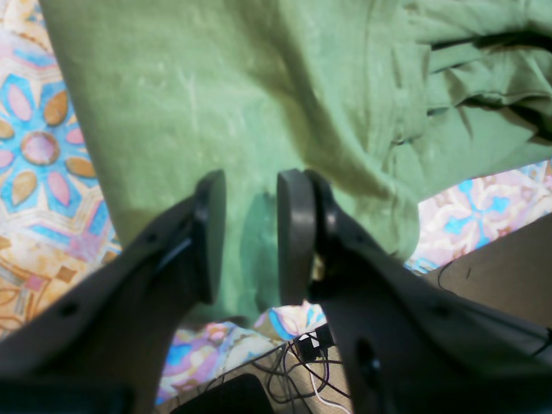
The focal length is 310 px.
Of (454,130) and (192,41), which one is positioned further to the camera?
(454,130)

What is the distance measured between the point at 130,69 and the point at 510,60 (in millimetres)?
229

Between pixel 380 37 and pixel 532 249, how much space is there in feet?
4.844

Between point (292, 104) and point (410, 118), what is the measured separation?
0.071 meters

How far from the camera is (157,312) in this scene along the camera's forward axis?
0.255ft

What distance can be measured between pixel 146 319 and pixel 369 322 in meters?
0.053

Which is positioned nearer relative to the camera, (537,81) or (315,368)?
(537,81)

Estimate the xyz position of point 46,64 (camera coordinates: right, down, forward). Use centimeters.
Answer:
(-11.9, -7.4, 15.6)

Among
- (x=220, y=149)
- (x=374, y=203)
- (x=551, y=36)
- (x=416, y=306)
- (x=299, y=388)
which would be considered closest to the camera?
(x=416, y=306)

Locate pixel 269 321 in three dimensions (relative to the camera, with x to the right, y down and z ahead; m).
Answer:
(-0.004, 0.071, 0.192)

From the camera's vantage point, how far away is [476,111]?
21.1 centimetres

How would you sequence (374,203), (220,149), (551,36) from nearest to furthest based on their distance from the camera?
(220,149) < (374,203) < (551,36)

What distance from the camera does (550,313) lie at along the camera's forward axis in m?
1.310

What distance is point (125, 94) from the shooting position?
0.138 metres

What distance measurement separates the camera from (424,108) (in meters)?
0.188

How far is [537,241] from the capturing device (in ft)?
4.180

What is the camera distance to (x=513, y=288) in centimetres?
125.7

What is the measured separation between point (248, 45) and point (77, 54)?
79 mm

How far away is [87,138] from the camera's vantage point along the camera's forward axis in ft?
0.455

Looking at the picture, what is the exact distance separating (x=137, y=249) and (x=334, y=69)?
135 millimetres

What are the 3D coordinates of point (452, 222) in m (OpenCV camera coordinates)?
(0.125, 0.011, 0.228)

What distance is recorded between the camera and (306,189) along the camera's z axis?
3.78 inches

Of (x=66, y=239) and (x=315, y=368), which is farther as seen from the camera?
(x=315, y=368)
